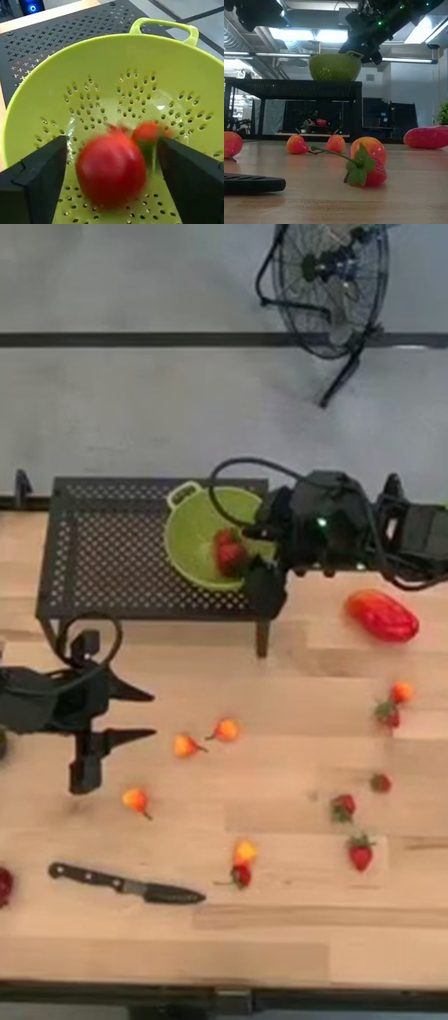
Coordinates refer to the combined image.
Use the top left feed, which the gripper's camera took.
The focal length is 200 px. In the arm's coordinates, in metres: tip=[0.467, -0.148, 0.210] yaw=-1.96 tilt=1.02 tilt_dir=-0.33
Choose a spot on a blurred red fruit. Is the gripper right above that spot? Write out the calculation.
Blurred red fruit: at (111, 171)
Where the gripper would land: (115, 154)
Offset right in the picture: about -0.002 m
Offset up in the picture: about -0.007 m
Picture right, in the arm's axes = (cos(yaw), sin(yaw)) = (cos(-1.96), sin(-1.96)) = (-0.379, -0.925)
Picture up, in the arm's axes = (-sin(yaw), cos(yaw)) = (0.925, -0.379)
Move = offset right * picture right + offset up * picture up = -0.002 * (-0.379, -0.925) + (-0.007) * (0.925, -0.379) = (-0.006, 0.005) m
Target = tip + move = (0.467, -0.148) + (-0.006, 0.005) = (0.461, -0.143) m
Length of the move = sqrt((-0.006)^2 + 0.005^2) = 0.008 m
Lined up (within 0.02 m)? 0.008 < 0.02, so yes
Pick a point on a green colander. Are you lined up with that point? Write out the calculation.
Green colander: at (221, 118)
Where the gripper would land: (115, 154)
Offset right in the picture: about 0.074 m
Offset up in the picture: about 0.029 m
Picture right, in the arm's axes = (cos(yaw), sin(yaw)) = (cos(-1.96), sin(-1.96)) = (-0.379, -0.925)
Picture up, in the arm's axes = (-sin(yaw), cos(yaw)) = (0.925, -0.379)
Move = offset right * picture right + offset up * picture up = 0.074 * (-0.379, -0.925) + 0.029 * (0.925, -0.379) = (-0.001, -0.079) m
Target = tip + move = (0.467, -0.148) + (-0.001, -0.079) = (0.466, -0.227) m
Length of the move = sqrt((-0.001)^2 + (-0.079)^2) = 0.079 m
Lined up (within 0.02 m)? 0.079 >= 0.02, so no
